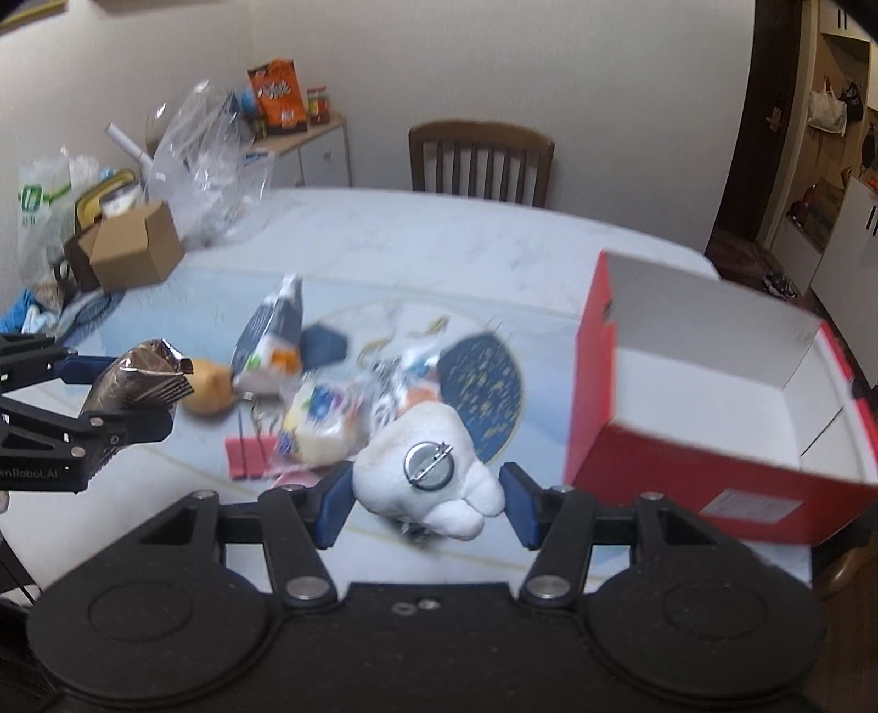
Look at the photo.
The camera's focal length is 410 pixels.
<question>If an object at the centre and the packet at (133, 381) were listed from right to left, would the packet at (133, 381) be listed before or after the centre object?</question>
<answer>After</answer>
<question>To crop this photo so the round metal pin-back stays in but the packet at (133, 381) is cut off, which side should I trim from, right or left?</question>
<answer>Left</answer>
